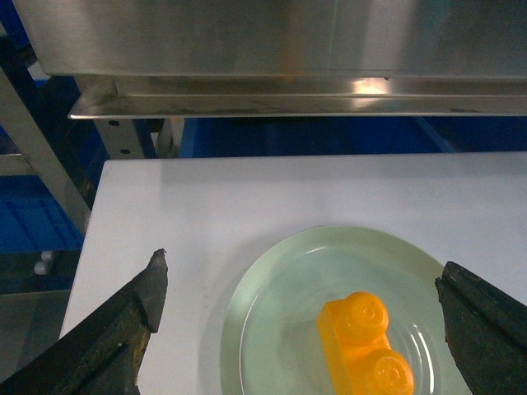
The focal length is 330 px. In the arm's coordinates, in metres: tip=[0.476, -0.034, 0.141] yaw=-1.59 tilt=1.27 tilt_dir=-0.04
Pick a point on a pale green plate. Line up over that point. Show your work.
Pale green plate: pixel (272, 313)
Spot straight below the gripper: (273, 391)
Offset right in the image ~ 0.000 m
Offset up in the image ~ 0.048 m
Image right, in the arm's axes = (cos(yaw), sin(yaw)) = (cos(-1.59), sin(-1.59)) = (-0.019, -1.000)
Image up, in the arm's axes = (-sin(yaw), cos(yaw)) = (1.000, -0.019)
Move = offset right * image right + offset up * image up = 0.000 * (-0.019, -1.000) + 0.048 * (1.000, -0.019) = (0.048, -0.001) m
New position = tip + move = (0.476, -0.034) + (0.048, -0.001) = (0.524, -0.035) m
Distance to move = sqrt(0.048**2 + (-0.001)**2) = 0.048 m
Lined up to begin with (within 0.02 m)? 0.048 >= 0.02, so no
